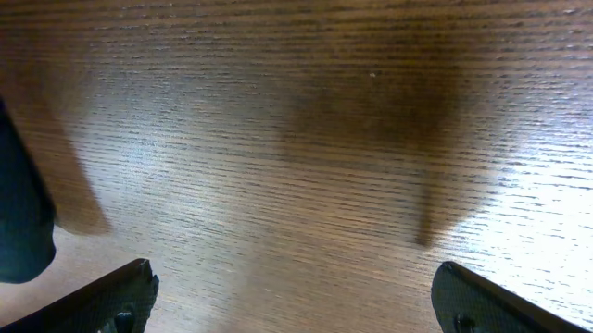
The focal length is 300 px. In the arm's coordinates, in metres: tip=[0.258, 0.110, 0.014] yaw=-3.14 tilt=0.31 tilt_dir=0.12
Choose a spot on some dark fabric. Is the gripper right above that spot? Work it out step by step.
Dark fabric: pixel (28, 212)
Spot straight below the gripper: (313, 227)
Error right in the picture ~ -0.149 m
Error up in the picture ~ -0.018 m, ignoring height (the point only appears above the landing spot because of the viewpoint)
Picture right, in the arm's axes = (cos(yaw), sin(yaw)) = (cos(-3.14), sin(-3.14)) = (-1.000, -0.002)
Picture up, in the arm's axes = (-sin(yaw), cos(yaw)) = (0.002, -1.000)
Move = error right * picture right + error up * picture up = -0.149 * (-1.000, -0.002) + (-0.018) * (0.002, -1.000) = (0.149, 0.018) m
New position = tip + move = (0.258, 0.110) + (0.149, 0.018) = (0.407, 0.128) m
Length of the move = sqrt(0.149**2 + 0.018**2) = 0.150 m
Lined up (within 0.02 m)? 0.150 >= 0.02, so no
